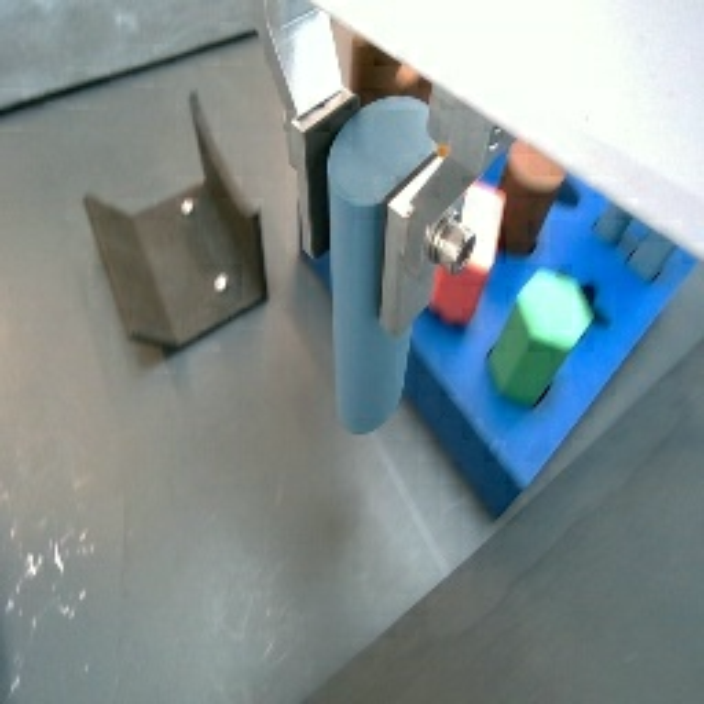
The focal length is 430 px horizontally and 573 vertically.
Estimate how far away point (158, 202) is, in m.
0.397
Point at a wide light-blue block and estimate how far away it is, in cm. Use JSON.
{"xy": [378, 149], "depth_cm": 12.7}
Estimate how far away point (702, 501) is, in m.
0.238
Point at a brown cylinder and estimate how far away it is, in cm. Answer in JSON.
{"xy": [532, 182], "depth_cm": 28.6}
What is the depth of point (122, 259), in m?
0.333
